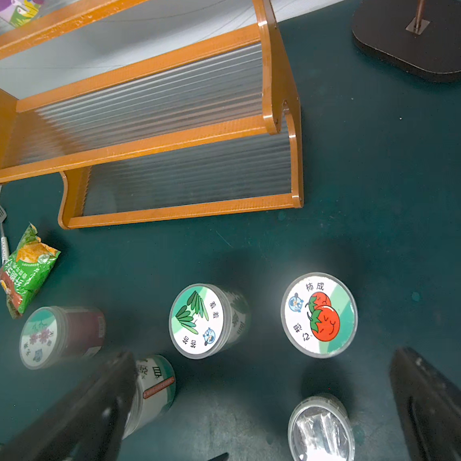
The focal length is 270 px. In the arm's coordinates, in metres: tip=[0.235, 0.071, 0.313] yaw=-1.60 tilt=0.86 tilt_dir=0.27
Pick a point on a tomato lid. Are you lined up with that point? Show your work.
Tomato lid: at (320, 315)
Going straight down, the gripper lands at: (326, 335)
Offset right in the picture ≈ -0.005 m
Offset up in the picture ≈ 0.020 m
Picture right, in the arm's axes = (cos(yaw), sin(yaw)) = (cos(-1.60), sin(-1.60)) = (-0.029, -1.000)
Picture up, in the arm's axes = (-sin(yaw), cos(yaw)) = (1.000, -0.029)
Move = offset right × picture right + offset up × picture up = -0.005 × (-0.029, -1.000) + 0.020 × (1.000, -0.029) = (0.020, 0.004) m
Goal = tip + move = (0.235, 0.071) + (0.020, 0.004) = (0.255, 0.075) m
Distance to move = √(0.020² + 0.004²) = 0.02040 m
Lined up (within 0.02 m)? 0.02040 ≥ 0.02, so no
